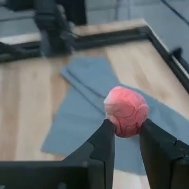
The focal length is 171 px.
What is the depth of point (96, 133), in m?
0.082
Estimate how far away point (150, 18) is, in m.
2.667
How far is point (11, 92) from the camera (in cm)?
52.2
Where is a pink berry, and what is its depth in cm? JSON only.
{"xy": [125, 111], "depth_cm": 9.9}
